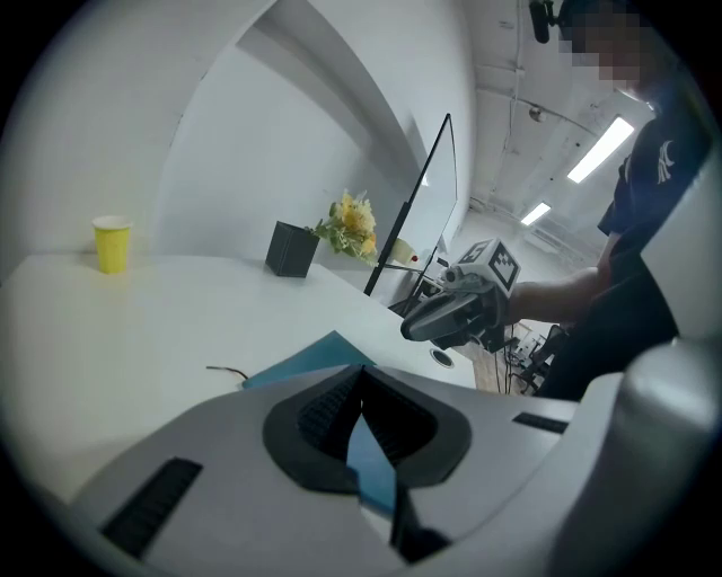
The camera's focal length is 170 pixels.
Along the viewing direction, how far away is the teal cover @ (304, 362) in millimetres? -> 185
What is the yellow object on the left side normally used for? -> Holding drinks
is the spot at (487, 188) further away than 5000 mm from cam
Yes or no? -> No.
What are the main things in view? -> Table, cup, flowers, dark box-shaped pot, teal flat item, screen-like panel, person with a gripper
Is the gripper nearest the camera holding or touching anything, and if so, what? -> It seems to be at the teal flat item; a firm grip isn't clear
